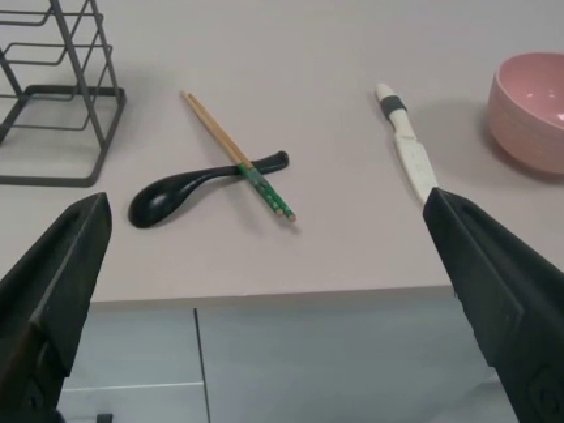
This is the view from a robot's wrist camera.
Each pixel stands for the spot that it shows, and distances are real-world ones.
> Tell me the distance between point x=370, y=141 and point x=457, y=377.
34.0 cm
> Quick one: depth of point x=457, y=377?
56.8 cm
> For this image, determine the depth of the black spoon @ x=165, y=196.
33.5 cm
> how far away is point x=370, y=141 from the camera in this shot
44.5 cm
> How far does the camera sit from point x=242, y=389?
51.0 cm
